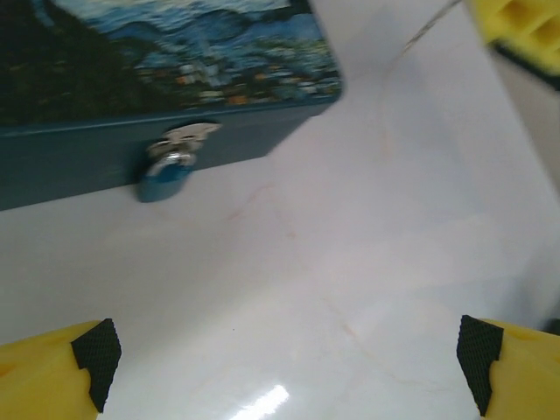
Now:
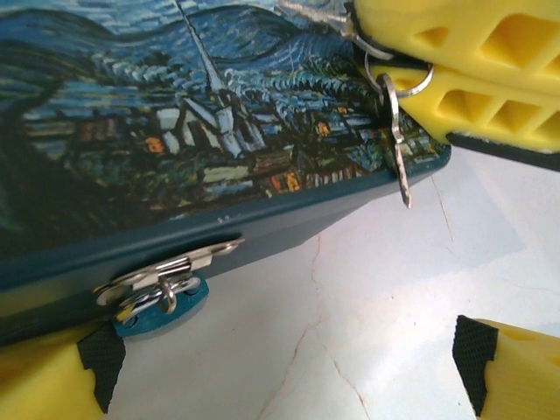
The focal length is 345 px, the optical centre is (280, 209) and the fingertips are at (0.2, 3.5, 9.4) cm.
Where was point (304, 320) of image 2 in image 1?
[259, 184]
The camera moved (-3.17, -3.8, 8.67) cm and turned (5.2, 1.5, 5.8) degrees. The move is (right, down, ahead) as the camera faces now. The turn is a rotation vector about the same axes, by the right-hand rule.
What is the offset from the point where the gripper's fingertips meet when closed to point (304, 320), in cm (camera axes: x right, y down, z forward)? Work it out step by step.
Same point in image 1: (259, 184)
Lens distortion: small
Corrected for the turn = (259, 184) rotated by (-5.2, -1.5, -5.8) degrees = (249, 218)
Parallax in y = 218 − 320 = -102 px
Pixels from centre = 218 − 209 = 9 px
Depth = (focal length × move down − pixels from centre × move ahead) / parallax = (345 × (-3.8) − 9 × 8.67) / (-102) = (-1311 − 78.03) / (-102) = -1389.03 / (-102) = 13.6 cm
Right of the camera = (x − centre x) × depth / focal length = (304 − 280) × 13.6 / 345 = 0.9 cm
Down from the camera = (y − centre y) × depth / focal length = (320 − 209) × 13.6 / 345 = 4.4 cm
Offset = (right, down, depth) − fingertips = (0.9, 4.4, 13.6) − (0.2, 3.5, 9.4) = (0.7, 0.9, 4.2) cm
Is that point where the fingertips would close? no
